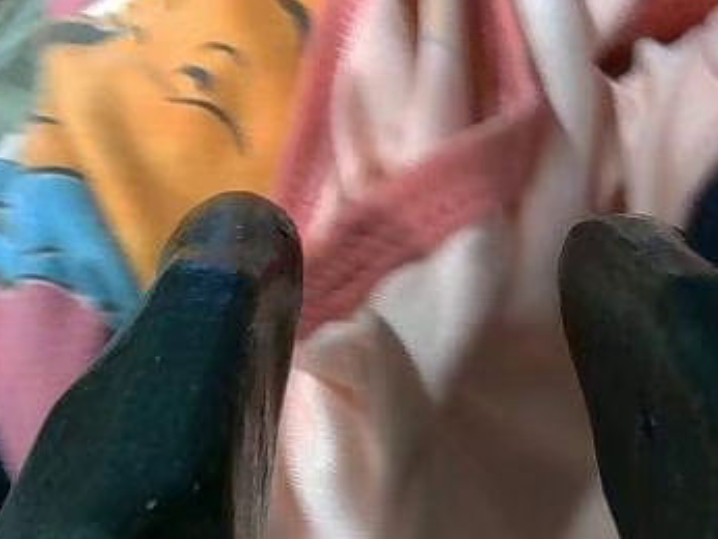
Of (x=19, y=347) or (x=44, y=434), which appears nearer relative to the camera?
(x=44, y=434)

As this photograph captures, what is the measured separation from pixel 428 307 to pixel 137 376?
73mm

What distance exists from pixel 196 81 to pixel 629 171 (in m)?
0.092

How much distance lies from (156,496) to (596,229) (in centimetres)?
6.2

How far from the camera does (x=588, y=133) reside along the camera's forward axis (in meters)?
0.152

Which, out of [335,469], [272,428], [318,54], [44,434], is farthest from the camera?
[318,54]

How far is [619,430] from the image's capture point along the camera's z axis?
85 mm

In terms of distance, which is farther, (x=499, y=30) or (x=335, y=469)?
(x=499, y=30)

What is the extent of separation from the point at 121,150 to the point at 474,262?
8.1 centimetres

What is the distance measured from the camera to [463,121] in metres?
0.151

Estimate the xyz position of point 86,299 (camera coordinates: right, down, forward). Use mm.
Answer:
(-54, 6, 168)

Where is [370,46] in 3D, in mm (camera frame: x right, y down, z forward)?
(2, -42, 156)

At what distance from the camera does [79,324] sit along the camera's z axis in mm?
167

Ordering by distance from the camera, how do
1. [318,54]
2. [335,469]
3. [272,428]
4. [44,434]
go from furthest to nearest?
1. [318,54]
2. [335,469]
3. [272,428]
4. [44,434]

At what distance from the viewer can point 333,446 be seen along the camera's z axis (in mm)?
128

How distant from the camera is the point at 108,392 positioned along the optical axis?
0.066 metres

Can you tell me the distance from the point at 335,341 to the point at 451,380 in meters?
0.019

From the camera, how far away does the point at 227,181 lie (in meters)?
0.166

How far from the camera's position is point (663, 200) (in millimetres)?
143

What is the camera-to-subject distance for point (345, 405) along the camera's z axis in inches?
5.07

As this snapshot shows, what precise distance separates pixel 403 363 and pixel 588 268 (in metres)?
0.041

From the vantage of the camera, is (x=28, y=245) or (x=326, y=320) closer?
(x=326, y=320)

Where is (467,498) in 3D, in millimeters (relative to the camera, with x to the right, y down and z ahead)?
(16, 34, 129)
